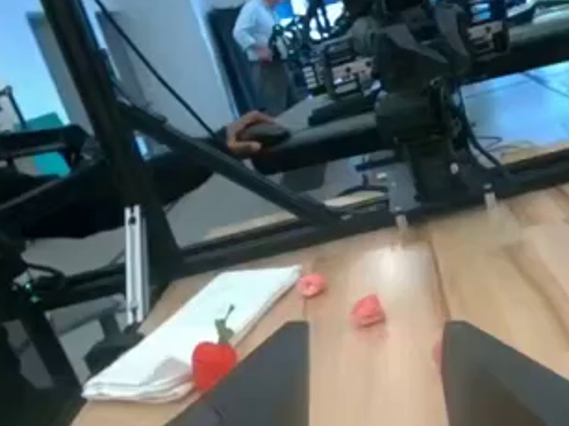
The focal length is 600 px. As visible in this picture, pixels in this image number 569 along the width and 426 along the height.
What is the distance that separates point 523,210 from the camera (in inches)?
25.78

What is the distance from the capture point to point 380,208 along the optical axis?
0.748 m

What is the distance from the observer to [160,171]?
0.833m

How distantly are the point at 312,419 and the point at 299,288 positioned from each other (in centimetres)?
23.5

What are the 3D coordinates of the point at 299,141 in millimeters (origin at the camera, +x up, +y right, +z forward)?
(133, 30, 1139)

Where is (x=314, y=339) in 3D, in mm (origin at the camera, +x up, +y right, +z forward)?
(-113, 27, 530)

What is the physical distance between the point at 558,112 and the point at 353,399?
3.632 metres

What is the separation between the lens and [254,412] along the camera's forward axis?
0.069 metres

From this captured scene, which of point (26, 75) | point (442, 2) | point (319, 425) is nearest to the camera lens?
point (319, 425)

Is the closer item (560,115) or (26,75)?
(560,115)

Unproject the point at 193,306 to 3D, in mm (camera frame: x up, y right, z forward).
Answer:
(-103, -99, 668)

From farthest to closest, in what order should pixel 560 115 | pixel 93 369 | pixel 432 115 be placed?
pixel 560 115
pixel 432 115
pixel 93 369

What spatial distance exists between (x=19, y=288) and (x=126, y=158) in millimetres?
275

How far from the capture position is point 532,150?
79.3 centimetres

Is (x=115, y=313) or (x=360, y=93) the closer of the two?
(x=360, y=93)

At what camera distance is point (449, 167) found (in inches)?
28.25

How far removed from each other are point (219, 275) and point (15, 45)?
5.440 m

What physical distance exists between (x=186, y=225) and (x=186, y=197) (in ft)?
0.140

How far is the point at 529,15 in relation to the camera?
39.87 inches

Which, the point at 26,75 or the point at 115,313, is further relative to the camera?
the point at 26,75

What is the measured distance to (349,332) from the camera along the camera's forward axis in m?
0.520

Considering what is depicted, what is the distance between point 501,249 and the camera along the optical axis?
1.904ft

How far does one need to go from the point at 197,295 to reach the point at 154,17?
15.759ft
